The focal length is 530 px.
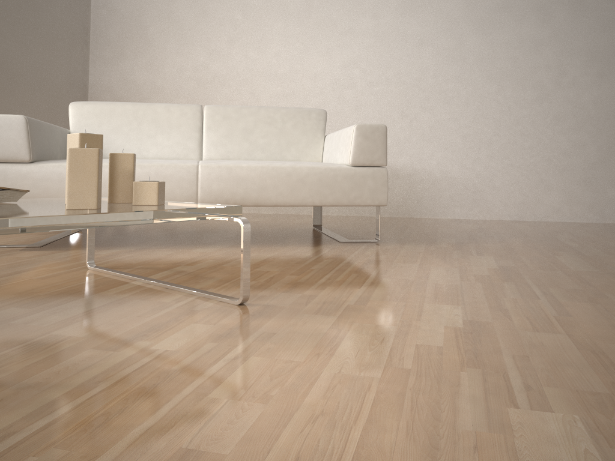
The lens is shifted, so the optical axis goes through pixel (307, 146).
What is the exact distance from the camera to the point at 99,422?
2.29 feet

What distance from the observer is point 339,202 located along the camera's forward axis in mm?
2449

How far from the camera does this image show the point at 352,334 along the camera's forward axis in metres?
1.09

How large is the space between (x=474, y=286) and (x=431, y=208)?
8.56 feet

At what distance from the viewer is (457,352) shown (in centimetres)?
99

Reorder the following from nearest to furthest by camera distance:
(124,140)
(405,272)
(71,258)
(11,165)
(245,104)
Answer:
(405,272)
(71,258)
(11,165)
(124,140)
(245,104)

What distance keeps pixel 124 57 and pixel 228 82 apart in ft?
3.60

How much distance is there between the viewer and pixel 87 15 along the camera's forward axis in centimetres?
503

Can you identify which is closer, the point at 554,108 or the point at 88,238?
the point at 88,238

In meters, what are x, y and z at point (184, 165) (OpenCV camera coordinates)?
(-0.55, 0.09, 2.34)

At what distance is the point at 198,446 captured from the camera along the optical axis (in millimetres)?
637

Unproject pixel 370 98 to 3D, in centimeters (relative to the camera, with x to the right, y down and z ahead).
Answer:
(52, -39, 432)

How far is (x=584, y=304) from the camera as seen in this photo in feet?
4.50

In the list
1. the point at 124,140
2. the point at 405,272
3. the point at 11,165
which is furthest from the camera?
the point at 124,140

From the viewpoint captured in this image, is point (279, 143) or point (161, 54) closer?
point (279, 143)

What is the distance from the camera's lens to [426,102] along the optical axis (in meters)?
4.20

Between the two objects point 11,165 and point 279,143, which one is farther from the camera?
point 279,143

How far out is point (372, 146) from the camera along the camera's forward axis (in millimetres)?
2485

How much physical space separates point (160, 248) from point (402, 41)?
2.73 meters

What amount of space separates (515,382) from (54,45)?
4718 mm

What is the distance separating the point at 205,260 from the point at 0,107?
2924 millimetres

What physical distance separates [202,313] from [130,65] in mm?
4105

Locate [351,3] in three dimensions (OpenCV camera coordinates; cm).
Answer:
(37, -119, 440)
